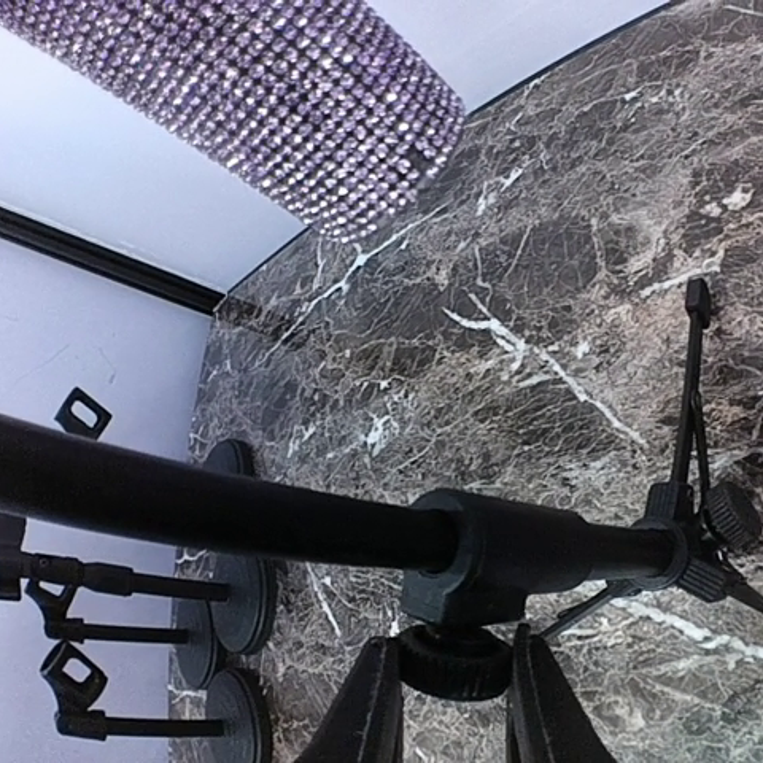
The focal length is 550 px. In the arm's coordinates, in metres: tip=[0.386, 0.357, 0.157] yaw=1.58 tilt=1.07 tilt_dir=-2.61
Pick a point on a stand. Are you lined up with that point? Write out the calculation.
Stand: pixel (236, 727)
Spot straight below the gripper: (454, 659)
Offset right in the image ~ -0.370 m
Offset up in the image ~ -0.102 m
Image right, in the arm's axes = (cos(yaw), sin(yaw)) = (cos(1.58), sin(1.58)) = (-0.009, 1.000)
Image up, in the arm's axes = (-sin(yaw), cos(yaw)) = (-1.000, -0.009)
Move = offset right * image right + offset up * image up = -0.370 * (-0.009, 1.000) + (-0.102) * (-1.000, -0.009) = (0.105, -0.369) m
Target = tip + move = (0.386, 0.357) + (0.105, -0.369) = (0.491, -0.012) m
Distance to move = sqrt(0.105**2 + (-0.369)**2) = 0.384 m
Lined up (within 0.02 m)? 0.384 >= 0.02, so no
